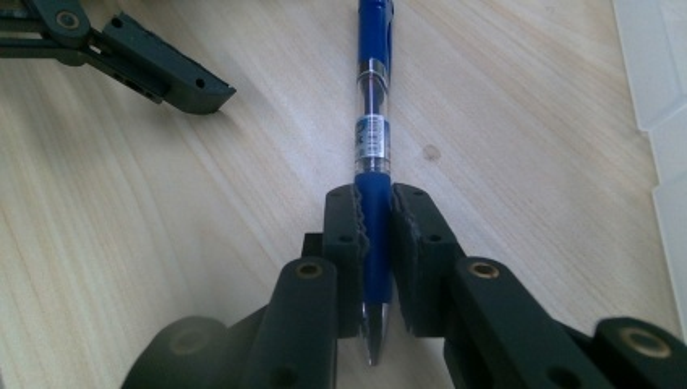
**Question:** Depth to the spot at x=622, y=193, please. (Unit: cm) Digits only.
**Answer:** 11.3

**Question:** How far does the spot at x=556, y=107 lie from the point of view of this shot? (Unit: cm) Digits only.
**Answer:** 12.7

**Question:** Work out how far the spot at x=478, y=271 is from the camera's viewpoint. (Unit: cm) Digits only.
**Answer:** 6.9

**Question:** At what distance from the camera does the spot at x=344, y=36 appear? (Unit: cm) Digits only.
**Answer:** 14.8

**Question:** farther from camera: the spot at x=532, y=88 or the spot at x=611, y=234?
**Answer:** spot at x=532, y=88

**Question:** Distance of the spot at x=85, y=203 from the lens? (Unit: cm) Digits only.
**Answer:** 12.6

